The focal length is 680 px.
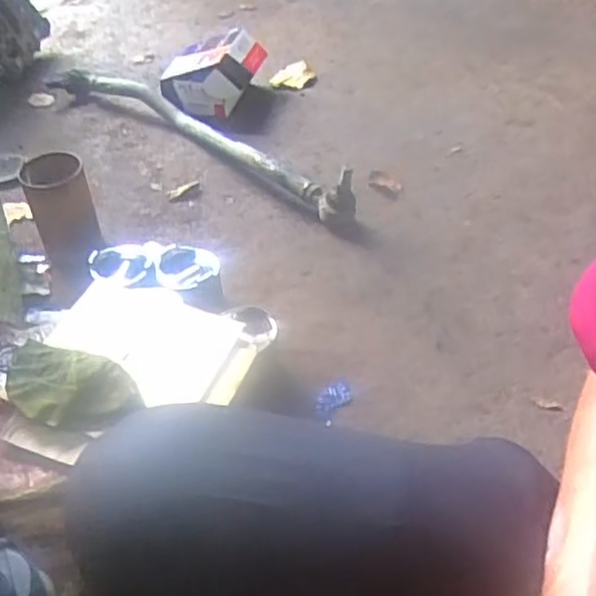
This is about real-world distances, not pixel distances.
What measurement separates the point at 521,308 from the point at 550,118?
543 millimetres

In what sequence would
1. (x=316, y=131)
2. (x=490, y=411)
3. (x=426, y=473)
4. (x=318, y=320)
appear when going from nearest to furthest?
(x=426, y=473), (x=490, y=411), (x=318, y=320), (x=316, y=131)

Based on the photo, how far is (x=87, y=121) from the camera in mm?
1504

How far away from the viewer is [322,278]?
1.07 m

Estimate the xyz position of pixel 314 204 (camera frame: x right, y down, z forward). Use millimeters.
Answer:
(26, -159, 1194)

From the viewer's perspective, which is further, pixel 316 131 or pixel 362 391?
pixel 316 131

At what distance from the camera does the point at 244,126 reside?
1.41 m

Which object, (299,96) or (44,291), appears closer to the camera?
(44,291)

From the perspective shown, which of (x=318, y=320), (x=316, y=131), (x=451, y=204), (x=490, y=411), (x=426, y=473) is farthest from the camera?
(x=316, y=131)

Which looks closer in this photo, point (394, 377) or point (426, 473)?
point (426, 473)

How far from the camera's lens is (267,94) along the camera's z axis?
1.52 meters

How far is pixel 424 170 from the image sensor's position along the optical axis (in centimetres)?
126.5

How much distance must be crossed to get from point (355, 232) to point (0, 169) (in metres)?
0.71

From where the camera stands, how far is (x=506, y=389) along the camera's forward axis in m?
0.91

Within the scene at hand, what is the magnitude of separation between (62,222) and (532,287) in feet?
2.46

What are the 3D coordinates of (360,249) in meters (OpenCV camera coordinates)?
(0.099, -0.076, 1.117)

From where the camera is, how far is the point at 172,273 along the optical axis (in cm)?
101.3

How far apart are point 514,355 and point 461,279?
15.4 centimetres

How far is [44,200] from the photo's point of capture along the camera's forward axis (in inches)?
42.24

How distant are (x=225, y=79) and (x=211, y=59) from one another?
4.9 cm

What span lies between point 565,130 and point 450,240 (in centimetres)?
43.1

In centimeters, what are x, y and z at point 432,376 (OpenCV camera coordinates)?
(17.8, 10.5, 91.9)

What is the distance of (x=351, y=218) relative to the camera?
1.14m
